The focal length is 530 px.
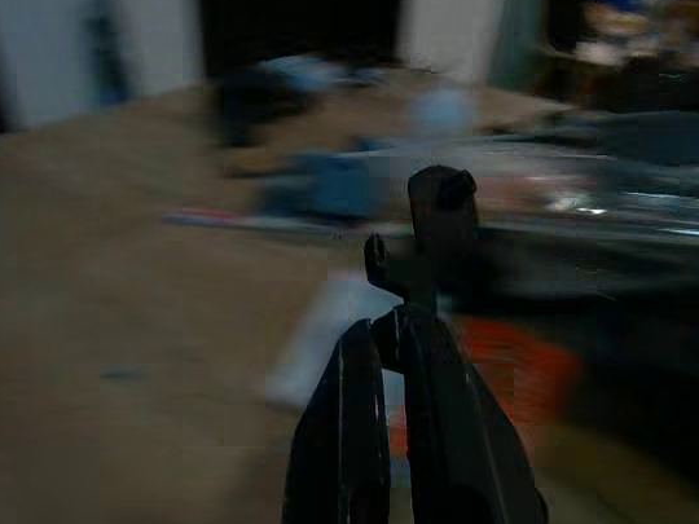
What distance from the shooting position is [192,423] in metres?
0.208

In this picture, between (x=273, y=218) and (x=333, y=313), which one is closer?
(x=333, y=313)

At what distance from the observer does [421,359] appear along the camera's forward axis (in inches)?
3.43

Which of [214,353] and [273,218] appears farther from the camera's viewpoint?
[273,218]

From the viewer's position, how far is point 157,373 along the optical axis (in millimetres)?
228

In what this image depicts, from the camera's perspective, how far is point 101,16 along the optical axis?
0.814 meters

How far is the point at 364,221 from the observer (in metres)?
0.332

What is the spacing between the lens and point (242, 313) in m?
0.263

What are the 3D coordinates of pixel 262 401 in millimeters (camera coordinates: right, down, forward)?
(-36, 57, 218)

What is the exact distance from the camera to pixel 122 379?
0.224 meters

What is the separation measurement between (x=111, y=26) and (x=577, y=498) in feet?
2.916

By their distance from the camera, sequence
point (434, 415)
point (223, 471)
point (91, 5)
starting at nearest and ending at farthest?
point (434, 415) < point (223, 471) < point (91, 5)

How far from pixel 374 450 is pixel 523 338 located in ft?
0.617

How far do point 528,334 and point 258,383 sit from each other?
124 mm

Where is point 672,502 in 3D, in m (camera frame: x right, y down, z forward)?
(0.112, 0.083, 0.186)

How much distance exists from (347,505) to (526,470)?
0.025 m

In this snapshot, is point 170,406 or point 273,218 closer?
point 170,406

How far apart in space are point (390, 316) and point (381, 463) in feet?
0.146

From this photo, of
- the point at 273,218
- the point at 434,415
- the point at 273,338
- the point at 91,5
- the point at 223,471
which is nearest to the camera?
the point at 434,415

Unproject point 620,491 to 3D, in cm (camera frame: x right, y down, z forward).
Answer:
(9.6, 8.1, 18.9)

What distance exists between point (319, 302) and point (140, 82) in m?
0.723

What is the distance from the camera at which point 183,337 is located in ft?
0.814

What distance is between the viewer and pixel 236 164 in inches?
16.12
